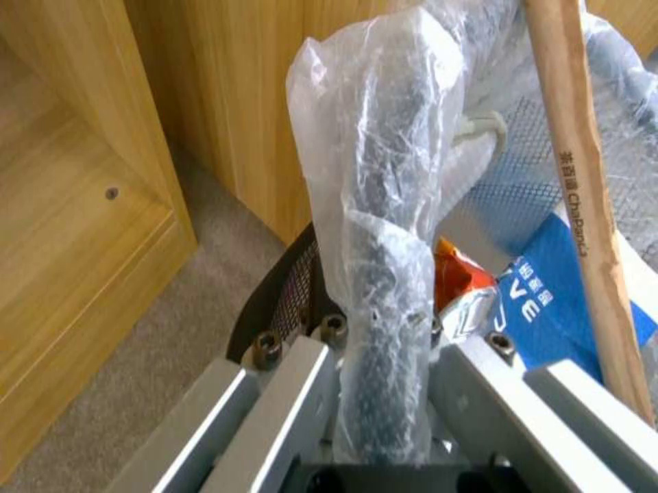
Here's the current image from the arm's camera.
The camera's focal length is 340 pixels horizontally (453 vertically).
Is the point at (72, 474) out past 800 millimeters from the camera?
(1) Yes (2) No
2

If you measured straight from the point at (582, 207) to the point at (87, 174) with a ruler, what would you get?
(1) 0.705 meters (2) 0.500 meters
2

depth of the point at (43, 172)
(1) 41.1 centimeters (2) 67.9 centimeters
1

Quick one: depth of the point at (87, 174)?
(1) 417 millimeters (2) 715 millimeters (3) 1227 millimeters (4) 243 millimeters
1

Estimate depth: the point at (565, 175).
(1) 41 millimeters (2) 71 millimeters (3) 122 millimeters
3

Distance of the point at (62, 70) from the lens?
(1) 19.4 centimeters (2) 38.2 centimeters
2

